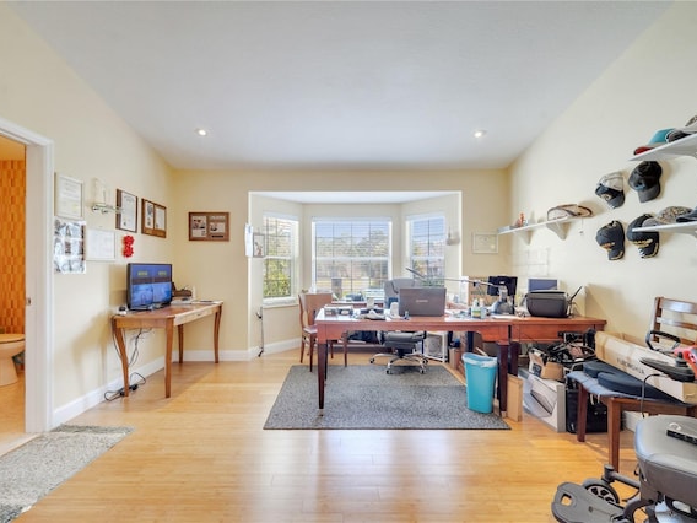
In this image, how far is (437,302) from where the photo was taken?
282 centimetres

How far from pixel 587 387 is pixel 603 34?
2.53 m

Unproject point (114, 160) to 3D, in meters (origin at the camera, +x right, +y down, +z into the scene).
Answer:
(-2.27, -0.98, 3.01)

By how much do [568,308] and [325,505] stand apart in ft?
8.44

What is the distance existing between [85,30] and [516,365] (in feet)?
14.5

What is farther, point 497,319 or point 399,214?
point 399,214

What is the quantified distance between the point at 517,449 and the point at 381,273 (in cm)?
331

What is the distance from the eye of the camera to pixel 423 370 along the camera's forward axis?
372 centimetres

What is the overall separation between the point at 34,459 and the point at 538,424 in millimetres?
3541

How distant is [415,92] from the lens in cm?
289

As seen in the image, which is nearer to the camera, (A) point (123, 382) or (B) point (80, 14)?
(B) point (80, 14)

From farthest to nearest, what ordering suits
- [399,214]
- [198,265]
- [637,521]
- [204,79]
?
[399,214] → [198,265] → [204,79] → [637,521]

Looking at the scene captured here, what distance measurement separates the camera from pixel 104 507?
160 centimetres

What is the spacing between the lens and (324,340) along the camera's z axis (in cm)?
262

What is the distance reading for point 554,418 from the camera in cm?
246

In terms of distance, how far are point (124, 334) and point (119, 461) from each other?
4.89 feet

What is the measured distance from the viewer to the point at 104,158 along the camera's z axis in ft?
9.47

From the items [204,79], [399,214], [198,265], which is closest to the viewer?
[204,79]

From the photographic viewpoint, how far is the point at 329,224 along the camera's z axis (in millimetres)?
5197

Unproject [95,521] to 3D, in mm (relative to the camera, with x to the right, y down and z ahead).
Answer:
(-1246, 1274, 1519)

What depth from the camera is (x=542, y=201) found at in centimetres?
355

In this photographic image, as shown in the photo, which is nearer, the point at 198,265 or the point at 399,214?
the point at 198,265

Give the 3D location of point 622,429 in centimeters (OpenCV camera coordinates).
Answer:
(213, 131, 252)
